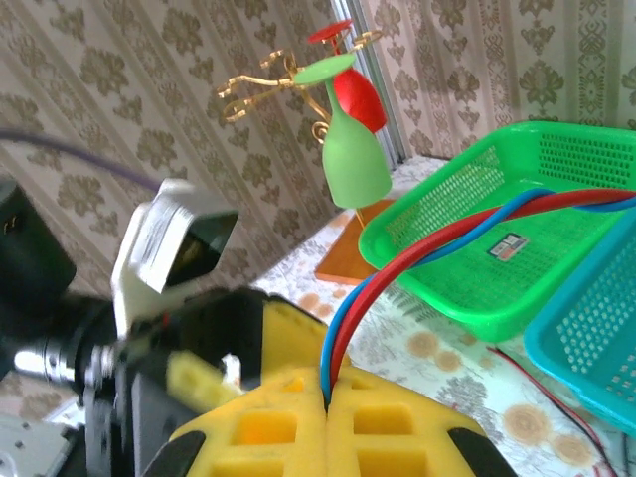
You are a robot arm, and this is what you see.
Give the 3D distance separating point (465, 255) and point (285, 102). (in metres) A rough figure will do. About 0.45 m, straight-line.
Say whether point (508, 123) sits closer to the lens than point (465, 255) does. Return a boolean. False
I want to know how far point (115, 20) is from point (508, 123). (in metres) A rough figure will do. Roughly 0.66 m.
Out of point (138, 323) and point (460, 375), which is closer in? Closer: point (138, 323)
